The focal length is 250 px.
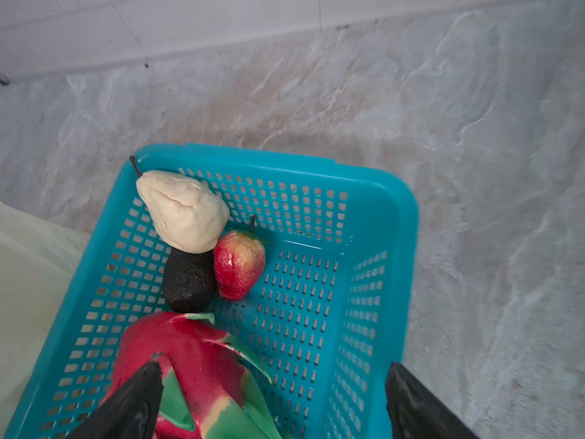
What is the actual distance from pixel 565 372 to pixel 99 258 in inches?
15.82

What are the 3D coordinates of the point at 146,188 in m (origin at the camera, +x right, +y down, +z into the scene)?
(-0.133, -0.026, 0.215)

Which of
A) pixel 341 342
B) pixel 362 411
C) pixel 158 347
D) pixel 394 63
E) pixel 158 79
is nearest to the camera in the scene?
pixel 362 411

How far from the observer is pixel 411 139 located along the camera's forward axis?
0.975ft

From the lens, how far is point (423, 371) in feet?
0.733

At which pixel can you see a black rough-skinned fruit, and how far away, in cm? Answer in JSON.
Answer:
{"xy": [188, 281], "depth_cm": 23.5}

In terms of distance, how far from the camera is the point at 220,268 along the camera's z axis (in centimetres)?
24.2

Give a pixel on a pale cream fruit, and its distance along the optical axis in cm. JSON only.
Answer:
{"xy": [182, 210], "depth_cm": 21.0}

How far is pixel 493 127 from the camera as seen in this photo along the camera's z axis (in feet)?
0.934

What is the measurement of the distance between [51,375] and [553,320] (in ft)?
1.369

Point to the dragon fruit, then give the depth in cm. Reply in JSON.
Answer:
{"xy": [194, 353], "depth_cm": 18.5}

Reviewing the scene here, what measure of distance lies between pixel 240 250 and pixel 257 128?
7.18 inches

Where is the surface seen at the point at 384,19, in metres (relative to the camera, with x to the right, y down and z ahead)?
(0.128, -0.263, 0.367)

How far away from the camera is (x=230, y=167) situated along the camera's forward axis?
0.204 meters

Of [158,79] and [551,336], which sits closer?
[551,336]

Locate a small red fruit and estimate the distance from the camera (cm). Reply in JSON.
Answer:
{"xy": [239, 265], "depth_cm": 23.6}

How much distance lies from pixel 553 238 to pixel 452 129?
136mm

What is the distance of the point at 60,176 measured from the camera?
0.390 metres

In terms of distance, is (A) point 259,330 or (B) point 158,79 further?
(B) point 158,79

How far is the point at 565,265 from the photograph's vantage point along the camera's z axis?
233 mm

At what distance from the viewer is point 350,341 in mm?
209
